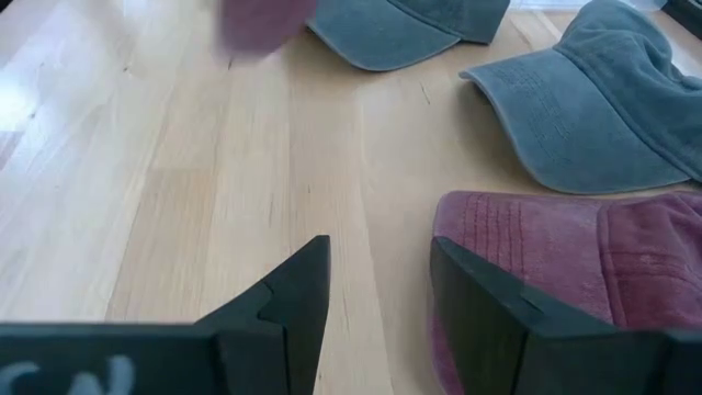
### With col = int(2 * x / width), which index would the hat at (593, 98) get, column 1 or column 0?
column 1

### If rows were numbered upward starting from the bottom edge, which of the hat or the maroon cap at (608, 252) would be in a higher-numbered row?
the hat

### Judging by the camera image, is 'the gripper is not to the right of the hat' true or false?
true

